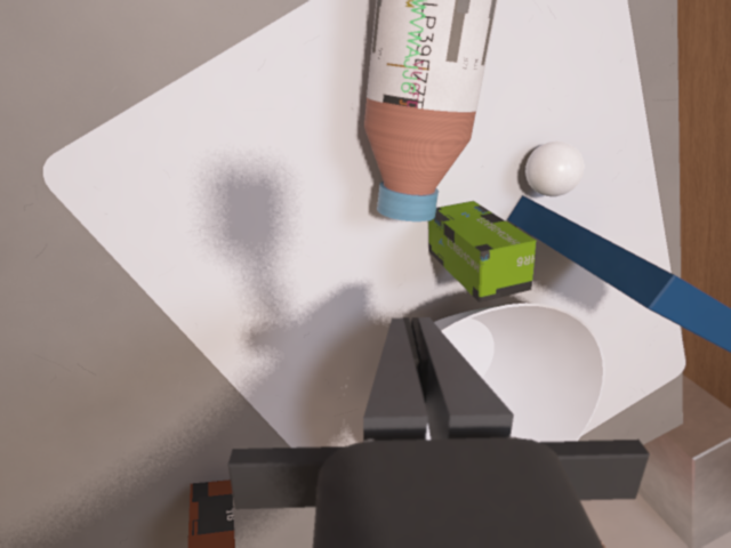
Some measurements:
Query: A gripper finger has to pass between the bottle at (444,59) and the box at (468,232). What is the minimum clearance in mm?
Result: Roughly 11 mm.
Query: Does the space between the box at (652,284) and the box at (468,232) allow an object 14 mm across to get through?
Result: Yes.
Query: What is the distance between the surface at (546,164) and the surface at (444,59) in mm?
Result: Roughly 98 mm.
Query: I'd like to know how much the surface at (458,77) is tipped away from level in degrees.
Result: Roughly 9 deg.
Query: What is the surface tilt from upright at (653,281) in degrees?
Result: Roughly 0 deg.
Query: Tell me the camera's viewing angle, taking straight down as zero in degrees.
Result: Roughly 31 deg.
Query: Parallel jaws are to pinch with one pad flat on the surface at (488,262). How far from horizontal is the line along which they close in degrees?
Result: Roughly 89 deg.
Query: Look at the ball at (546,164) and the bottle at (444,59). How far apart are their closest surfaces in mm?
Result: Roughly 53 mm.
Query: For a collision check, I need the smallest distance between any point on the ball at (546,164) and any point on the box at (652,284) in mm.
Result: Roughly 5 mm.
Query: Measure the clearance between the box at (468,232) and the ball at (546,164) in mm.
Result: Roughly 30 mm.
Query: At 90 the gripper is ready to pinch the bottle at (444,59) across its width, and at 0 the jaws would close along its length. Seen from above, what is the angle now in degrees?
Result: Roughly 84 deg.
